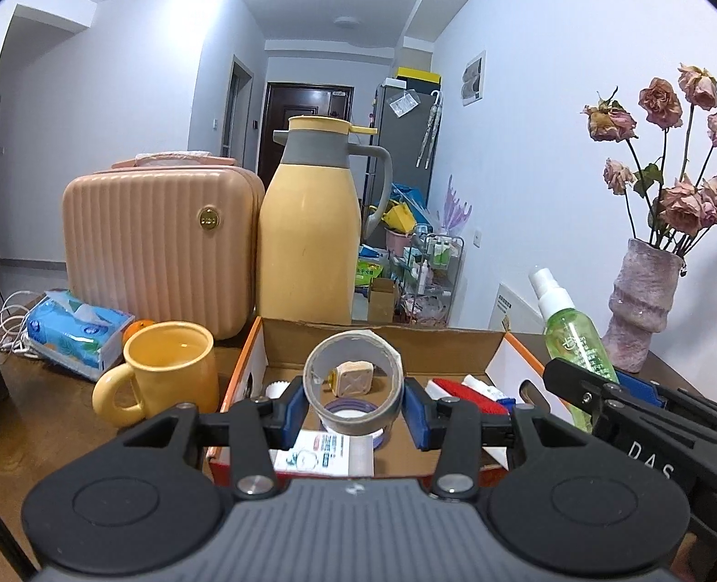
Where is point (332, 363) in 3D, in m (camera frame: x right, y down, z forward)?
(-0.012, 0.033, 0.152)

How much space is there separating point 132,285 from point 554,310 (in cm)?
47.5

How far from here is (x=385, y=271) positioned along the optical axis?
273.8 centimetres

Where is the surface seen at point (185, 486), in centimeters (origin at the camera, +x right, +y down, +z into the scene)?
(-3.4, 3.8, 5.2)

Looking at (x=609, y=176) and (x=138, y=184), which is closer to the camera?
(x=138, y=184)

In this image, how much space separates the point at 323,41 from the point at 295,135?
173.63 inches

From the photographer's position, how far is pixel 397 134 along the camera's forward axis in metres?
2.711

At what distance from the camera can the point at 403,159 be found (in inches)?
109.74

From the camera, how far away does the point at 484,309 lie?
5.480 feet

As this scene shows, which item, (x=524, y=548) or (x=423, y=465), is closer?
(x=524, y=548)

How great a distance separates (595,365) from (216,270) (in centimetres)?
39.9

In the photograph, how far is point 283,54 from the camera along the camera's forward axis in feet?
12.144

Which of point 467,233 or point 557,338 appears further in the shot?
point 467,233

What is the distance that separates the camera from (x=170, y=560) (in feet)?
0.109

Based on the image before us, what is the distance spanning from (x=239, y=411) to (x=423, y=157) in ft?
9.868

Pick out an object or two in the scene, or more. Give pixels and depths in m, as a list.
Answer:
- cardboard box (442,352): 0.432 m
- beige cube (353,379): 0.370 m

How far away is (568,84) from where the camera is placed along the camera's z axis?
3.074 ft

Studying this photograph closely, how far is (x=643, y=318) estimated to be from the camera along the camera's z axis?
445 mm
